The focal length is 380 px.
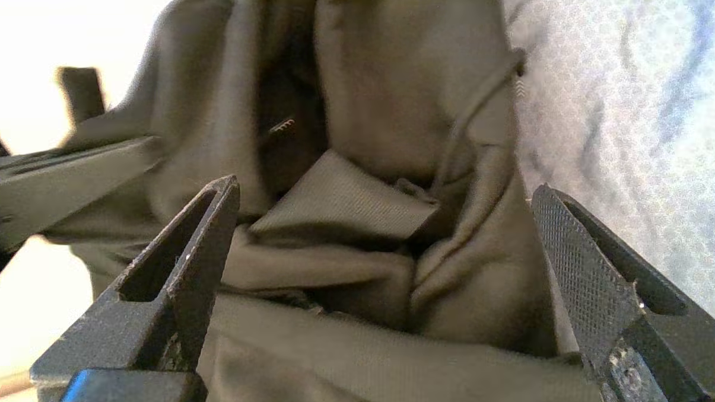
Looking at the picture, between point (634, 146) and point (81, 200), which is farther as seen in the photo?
point (634, 146)

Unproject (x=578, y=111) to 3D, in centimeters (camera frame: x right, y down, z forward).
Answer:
(13.0, -5.3, 22.5)

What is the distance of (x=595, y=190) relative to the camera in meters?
0.218

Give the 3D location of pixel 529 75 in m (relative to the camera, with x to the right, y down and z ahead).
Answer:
(0.107, -0.078, 0.237)

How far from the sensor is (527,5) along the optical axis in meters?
0.239

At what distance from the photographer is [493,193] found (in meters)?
0.205

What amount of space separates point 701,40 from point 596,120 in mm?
60

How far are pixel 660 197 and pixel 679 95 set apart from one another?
0.180 ft

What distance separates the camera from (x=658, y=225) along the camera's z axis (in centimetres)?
20.3

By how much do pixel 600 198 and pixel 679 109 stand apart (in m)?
0.059

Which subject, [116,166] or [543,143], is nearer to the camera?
[116,166]

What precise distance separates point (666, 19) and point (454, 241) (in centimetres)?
16.7

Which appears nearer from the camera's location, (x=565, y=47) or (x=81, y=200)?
(x=81, y=200)

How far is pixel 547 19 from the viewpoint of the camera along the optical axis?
23.4 cm

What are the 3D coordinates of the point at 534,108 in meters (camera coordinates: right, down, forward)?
(0.109, -0.057, 0.236)

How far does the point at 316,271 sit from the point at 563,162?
0.159 m

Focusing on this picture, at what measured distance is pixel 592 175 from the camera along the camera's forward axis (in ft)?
0.719

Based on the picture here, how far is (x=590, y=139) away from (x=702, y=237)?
0.073 m

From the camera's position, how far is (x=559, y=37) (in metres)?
0.230

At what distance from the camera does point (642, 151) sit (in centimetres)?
20.8

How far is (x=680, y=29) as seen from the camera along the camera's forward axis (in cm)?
20.5
